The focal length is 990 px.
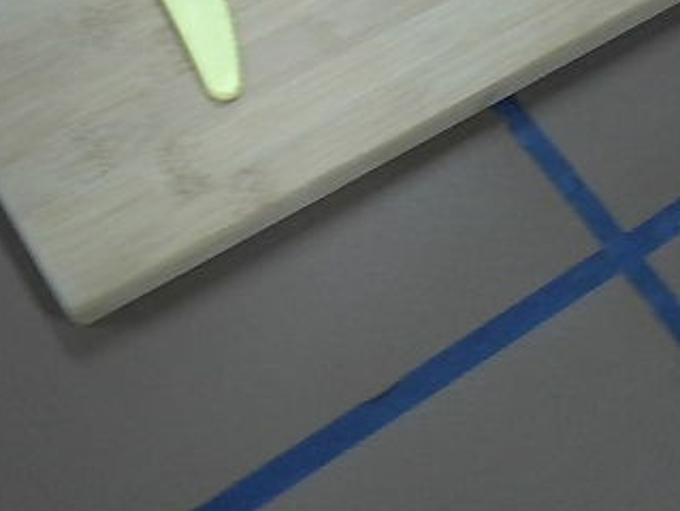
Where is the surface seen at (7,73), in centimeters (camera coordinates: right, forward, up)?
(-10.6, 31.6, 5.8)

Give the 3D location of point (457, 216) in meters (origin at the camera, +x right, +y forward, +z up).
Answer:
(0.039, 0.328, 0.013)

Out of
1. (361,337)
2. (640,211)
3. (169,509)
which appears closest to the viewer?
(169,509)

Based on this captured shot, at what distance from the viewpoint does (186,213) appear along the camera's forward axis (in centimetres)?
30.5

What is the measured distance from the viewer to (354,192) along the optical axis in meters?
0.328

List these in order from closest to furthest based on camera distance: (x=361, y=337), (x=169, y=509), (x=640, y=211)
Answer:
(x=169, y=509), (x=361, y=337), (x=640, y=211)

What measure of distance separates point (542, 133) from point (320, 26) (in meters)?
0.084

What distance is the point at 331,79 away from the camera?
32.4 centimetres

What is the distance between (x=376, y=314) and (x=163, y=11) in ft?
0.400

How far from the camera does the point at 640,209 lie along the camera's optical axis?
334 mm

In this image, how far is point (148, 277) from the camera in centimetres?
30.1

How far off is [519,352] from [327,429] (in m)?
0.066

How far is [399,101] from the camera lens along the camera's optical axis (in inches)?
12.74

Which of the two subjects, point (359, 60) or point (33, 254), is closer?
point (33, 254)

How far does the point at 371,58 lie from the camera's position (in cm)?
32.8

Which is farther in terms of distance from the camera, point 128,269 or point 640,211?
point 640,211

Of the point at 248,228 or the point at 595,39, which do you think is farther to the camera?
the point at 595,39

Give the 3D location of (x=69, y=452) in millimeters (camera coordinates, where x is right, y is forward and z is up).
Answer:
(-80, 293, -58)

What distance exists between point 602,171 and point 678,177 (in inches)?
1.05

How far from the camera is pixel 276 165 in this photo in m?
0.313

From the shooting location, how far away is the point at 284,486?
0.295 metres

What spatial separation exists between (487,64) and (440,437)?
12.4 centimetres

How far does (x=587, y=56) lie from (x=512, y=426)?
0.447 feet
